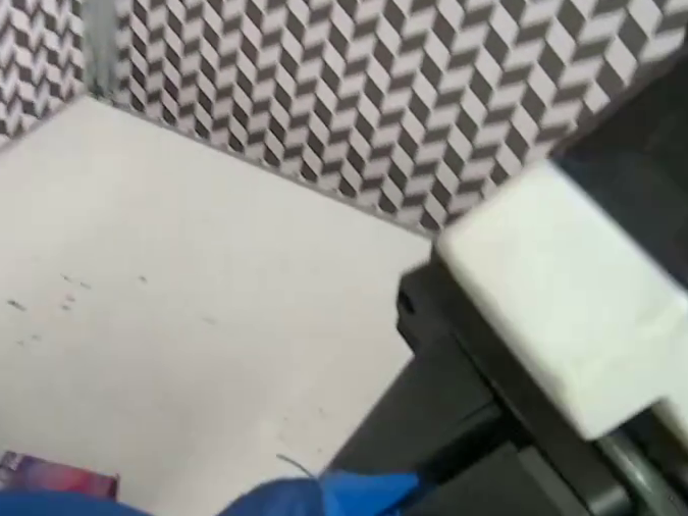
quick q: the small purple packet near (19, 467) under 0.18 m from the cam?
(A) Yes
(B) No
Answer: B
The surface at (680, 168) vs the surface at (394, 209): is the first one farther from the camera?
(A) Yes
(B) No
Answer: B
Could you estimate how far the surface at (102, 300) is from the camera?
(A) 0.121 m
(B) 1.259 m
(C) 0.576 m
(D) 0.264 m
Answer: C
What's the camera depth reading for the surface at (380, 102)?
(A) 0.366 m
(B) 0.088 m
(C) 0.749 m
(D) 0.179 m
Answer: C
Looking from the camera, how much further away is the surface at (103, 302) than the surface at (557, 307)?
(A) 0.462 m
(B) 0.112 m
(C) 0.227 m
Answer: A
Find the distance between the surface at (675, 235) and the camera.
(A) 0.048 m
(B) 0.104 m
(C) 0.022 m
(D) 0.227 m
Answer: B
